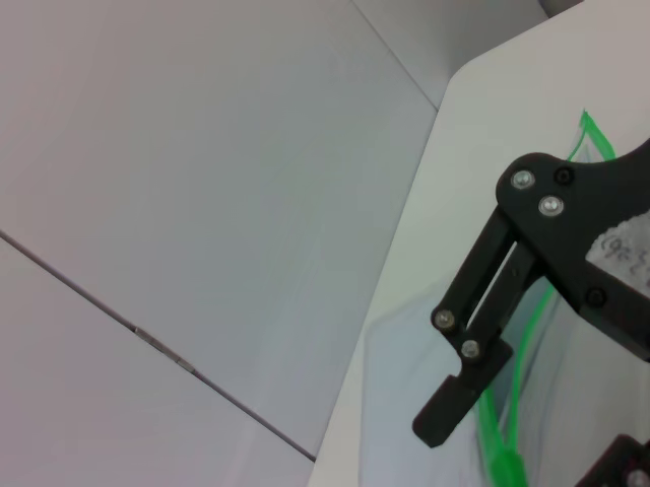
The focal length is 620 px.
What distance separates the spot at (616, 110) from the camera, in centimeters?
Around 46.6 cm.
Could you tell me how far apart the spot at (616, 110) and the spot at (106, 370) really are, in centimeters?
About 40.0 cm.
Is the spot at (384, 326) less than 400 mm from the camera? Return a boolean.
False
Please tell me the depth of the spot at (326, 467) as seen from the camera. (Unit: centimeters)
I'd estimate 43.6 cm.
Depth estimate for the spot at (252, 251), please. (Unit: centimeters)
It's 44.8 cm away.
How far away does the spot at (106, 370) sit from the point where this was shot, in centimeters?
35.2 cm.
